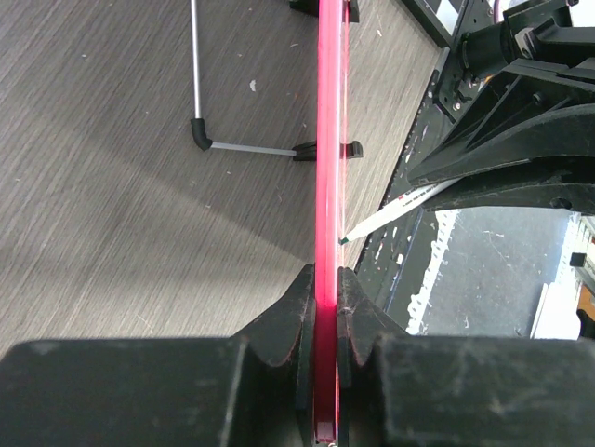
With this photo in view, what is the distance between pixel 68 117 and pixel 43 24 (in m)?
0.061

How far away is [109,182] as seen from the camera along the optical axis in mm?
302

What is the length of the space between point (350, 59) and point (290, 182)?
157mm

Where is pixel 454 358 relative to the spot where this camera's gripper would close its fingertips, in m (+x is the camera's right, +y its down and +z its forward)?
(0.002, -0.008, -0.117)

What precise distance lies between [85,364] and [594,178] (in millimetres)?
189

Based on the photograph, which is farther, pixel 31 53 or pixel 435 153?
pixel 31 53

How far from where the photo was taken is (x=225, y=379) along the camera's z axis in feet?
0.106

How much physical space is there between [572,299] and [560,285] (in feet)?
0.222

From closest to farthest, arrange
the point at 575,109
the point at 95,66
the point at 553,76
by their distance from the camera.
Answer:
the point at 575,109 → the point at 553,76 → the point at 95,66

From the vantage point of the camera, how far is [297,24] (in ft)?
1.280

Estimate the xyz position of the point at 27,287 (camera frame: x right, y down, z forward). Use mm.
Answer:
(-176, 42, 277)

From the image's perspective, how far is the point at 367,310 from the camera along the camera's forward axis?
0.097 meters

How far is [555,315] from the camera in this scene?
70.6 centimetres

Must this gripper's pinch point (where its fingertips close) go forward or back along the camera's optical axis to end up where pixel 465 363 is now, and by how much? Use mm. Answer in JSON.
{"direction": "back", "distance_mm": 117}

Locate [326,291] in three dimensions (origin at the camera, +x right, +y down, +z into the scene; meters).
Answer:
(0.008, 0.018, 0.108)

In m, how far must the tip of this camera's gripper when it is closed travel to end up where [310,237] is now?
0.253

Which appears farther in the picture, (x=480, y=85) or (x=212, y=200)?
(x=480, y=85)

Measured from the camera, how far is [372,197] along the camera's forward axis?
17.69 inches

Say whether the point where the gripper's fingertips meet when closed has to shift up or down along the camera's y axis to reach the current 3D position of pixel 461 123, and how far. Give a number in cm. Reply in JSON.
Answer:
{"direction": "up", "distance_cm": 7.5}

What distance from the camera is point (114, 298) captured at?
12.02 inches

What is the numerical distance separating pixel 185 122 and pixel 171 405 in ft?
1.069

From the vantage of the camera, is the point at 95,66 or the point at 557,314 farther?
the point at 557,314

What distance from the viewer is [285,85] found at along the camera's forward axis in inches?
15.09

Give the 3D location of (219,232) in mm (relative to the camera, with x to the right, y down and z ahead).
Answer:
(-65, 8, 349)

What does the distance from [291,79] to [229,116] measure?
0.256 feet

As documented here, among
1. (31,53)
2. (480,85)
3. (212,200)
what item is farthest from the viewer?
(480,85)

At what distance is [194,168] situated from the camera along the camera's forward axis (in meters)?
0.337
